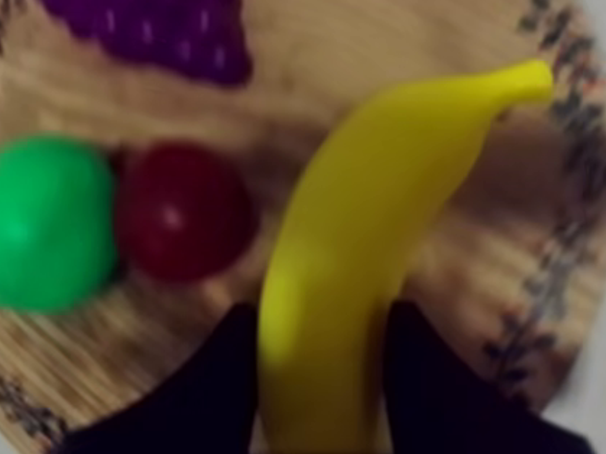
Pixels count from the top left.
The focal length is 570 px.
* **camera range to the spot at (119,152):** 22.1 cm
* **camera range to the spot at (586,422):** 17.9 cm
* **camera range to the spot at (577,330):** 17.1 cm
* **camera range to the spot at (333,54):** 20.1 cm
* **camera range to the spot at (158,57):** 19.3 cm
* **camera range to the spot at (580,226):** 17.2 cm
